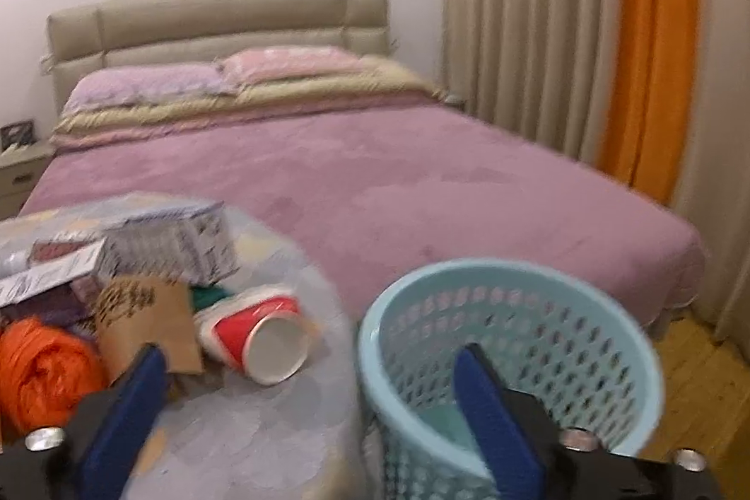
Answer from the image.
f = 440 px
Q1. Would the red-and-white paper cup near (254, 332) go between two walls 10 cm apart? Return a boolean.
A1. true

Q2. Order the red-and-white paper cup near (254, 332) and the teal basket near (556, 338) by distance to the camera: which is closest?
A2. the red-and-white paper cup

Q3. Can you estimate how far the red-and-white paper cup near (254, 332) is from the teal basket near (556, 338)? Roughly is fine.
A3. approximately 0.33 m

